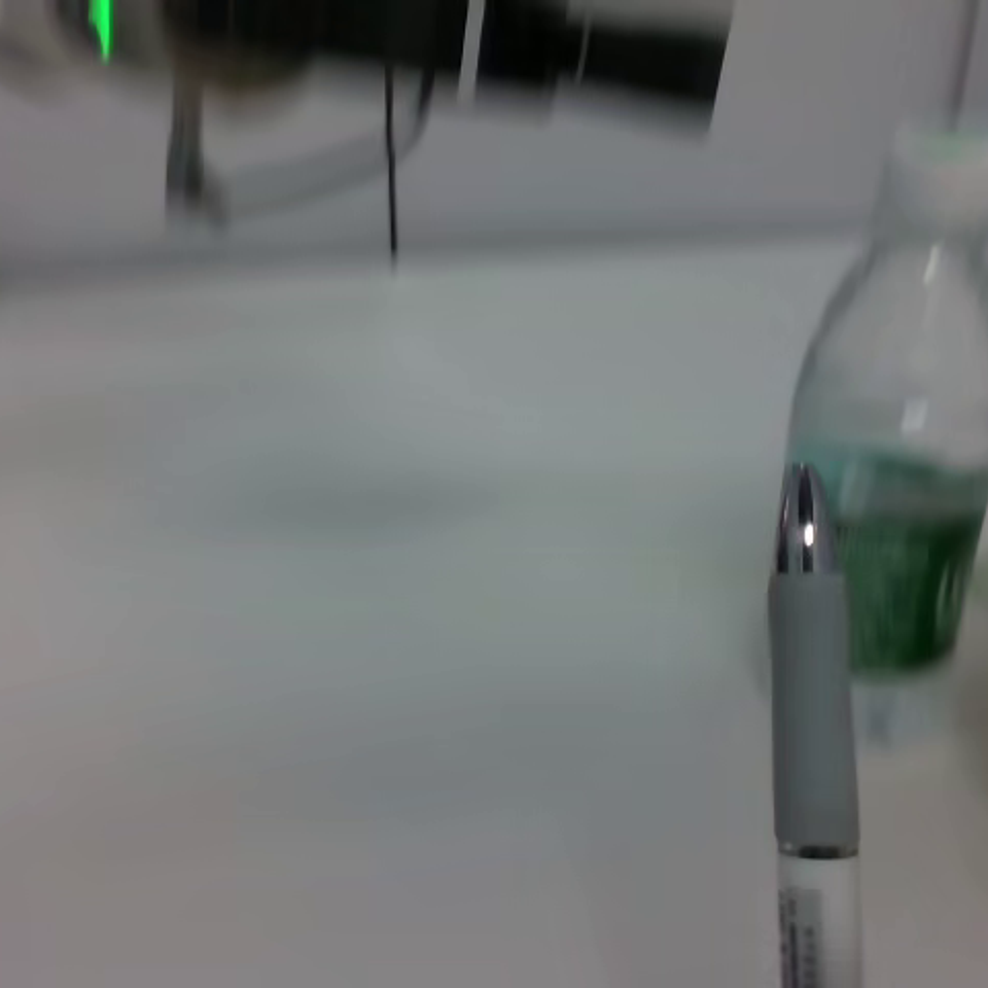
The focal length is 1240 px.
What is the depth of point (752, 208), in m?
0.815
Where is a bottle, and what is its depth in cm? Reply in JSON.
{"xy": [900, 406], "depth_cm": 34.5}
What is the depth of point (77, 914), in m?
0.331
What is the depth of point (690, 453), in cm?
55.4
